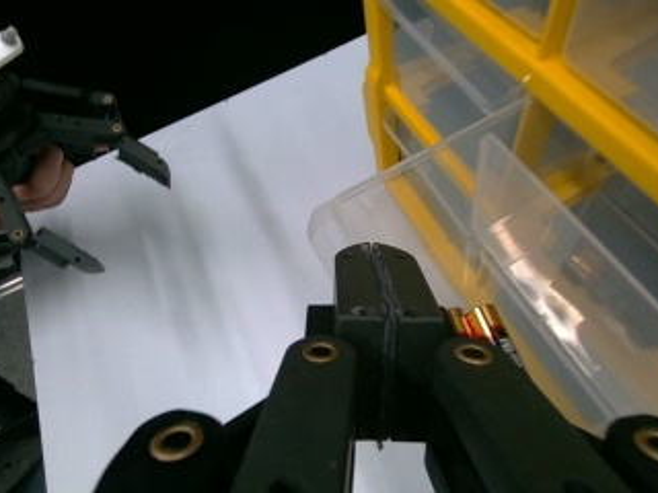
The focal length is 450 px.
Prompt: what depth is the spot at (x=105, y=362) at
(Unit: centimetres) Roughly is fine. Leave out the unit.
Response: 37

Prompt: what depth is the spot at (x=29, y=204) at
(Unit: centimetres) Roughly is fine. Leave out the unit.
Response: 33

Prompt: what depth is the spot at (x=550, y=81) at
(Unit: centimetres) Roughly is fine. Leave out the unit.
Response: 16

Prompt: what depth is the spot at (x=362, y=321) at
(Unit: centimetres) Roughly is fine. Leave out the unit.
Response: 8

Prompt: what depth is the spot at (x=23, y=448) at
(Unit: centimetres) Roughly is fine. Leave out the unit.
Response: 42

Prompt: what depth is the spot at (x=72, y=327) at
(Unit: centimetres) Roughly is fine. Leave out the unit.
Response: 39

